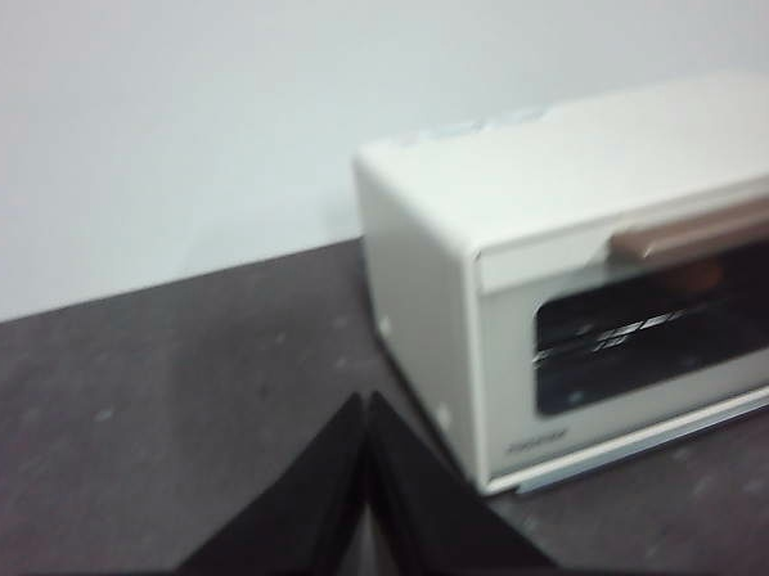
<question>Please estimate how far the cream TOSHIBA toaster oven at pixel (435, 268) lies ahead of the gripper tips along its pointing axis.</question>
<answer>197 millimeters</answer>
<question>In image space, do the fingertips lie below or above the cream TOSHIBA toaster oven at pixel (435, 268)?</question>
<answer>below</answer>
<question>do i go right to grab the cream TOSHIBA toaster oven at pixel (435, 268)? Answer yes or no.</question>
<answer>yes</answer>
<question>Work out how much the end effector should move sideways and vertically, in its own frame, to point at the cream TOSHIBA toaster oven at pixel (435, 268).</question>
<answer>37 millimeters to the right and 42 millimeters down</answer>
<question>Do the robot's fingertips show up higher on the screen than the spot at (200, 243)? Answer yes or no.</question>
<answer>no</answer>
